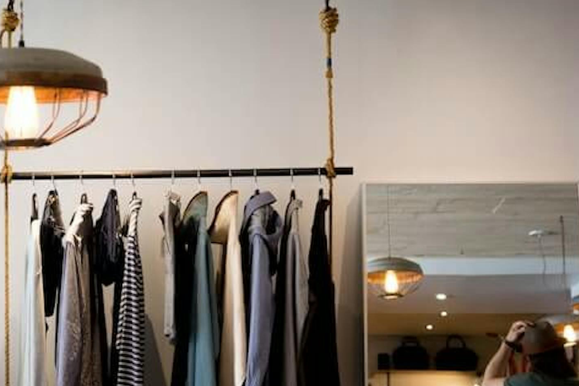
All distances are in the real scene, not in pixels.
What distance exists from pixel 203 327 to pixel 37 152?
949 millimetres

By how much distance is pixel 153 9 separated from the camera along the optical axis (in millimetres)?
4676

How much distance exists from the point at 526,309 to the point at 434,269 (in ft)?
1.11

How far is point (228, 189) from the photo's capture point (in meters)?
4.57

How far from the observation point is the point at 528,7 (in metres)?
4.80

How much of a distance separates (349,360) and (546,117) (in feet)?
3.64

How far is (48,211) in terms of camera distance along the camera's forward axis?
14.0ft

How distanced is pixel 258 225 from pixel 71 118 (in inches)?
36.1

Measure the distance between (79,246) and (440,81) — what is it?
56.9 inches

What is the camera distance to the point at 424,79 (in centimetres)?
472

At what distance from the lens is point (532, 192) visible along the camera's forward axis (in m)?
4.67

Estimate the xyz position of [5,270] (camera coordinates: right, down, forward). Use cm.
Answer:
(-97, 26, 444)

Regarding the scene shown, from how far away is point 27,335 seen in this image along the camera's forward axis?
4.13m

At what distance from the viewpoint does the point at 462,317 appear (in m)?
4.55

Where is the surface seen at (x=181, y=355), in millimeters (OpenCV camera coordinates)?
(-345, 520, 4173)

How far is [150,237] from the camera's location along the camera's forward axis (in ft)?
14.9

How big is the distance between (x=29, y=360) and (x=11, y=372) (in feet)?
1.39

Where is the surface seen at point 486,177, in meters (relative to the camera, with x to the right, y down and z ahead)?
(0.69, -0.05, 4.70)
